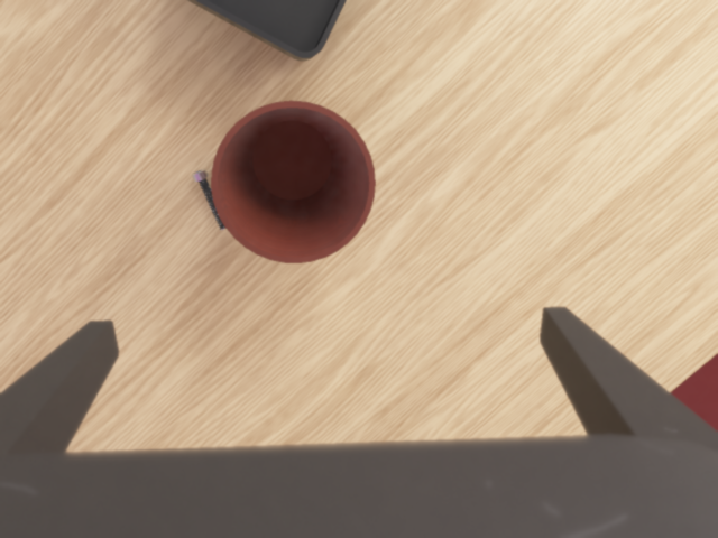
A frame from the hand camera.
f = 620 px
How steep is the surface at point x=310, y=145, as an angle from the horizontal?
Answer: 0°.
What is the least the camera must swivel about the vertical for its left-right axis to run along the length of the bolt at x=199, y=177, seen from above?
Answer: 70°.
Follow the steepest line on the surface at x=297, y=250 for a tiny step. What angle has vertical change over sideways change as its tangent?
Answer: 83°.
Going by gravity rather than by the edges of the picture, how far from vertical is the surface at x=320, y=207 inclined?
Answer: 7°.
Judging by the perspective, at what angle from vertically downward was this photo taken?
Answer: 18°.
